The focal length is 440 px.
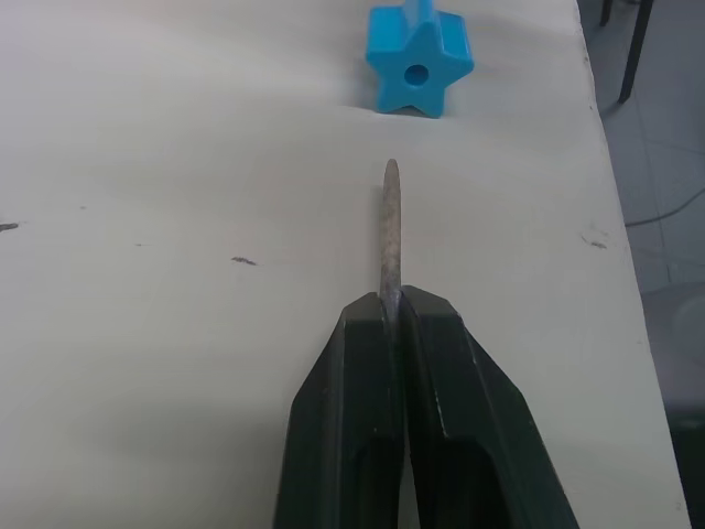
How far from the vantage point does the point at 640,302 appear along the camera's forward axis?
0.116m

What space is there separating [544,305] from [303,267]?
0.064 meters

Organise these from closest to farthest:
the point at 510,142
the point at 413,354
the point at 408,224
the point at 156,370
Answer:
the point at 413,354 → the point at 156,370 → the point at 408,224 → the point at 510,142

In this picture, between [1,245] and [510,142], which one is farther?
[510,142]

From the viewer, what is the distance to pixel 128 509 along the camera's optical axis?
0.080 meters

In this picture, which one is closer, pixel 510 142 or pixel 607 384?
pixel 607 384

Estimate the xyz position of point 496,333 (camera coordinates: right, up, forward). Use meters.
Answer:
(0.036, -0.017, 0.106)

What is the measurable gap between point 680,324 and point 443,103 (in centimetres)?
22.9

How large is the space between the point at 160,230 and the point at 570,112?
0.483 feet

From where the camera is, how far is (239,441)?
88 mm

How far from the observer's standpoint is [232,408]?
0.092 metres

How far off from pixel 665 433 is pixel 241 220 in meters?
0.115

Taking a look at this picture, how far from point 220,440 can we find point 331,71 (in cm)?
13.0

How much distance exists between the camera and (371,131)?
14.2 centimetres

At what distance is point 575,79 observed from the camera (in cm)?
17.1

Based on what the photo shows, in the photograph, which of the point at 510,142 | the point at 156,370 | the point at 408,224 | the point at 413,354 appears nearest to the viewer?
the point at 413,354

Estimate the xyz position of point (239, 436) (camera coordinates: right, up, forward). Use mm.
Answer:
(-23, -36, 89)

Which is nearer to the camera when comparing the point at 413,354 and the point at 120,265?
the point at 413,354

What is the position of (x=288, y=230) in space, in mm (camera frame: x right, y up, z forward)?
(-17, 9, 117)

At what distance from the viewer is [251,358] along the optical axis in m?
0.098

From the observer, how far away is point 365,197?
125mm

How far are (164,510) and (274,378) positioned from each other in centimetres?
3.2

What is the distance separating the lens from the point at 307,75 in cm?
15.6
